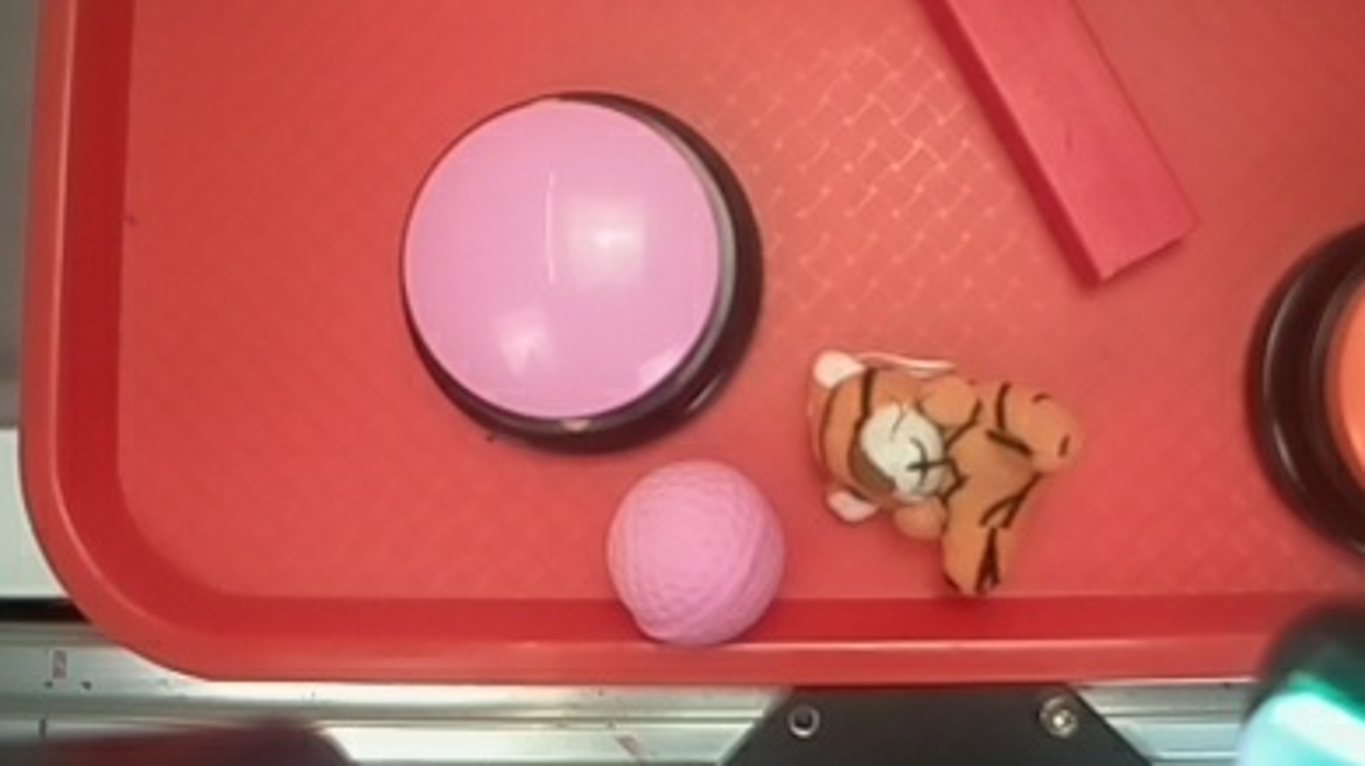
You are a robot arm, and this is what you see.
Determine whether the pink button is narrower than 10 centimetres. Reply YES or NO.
YES
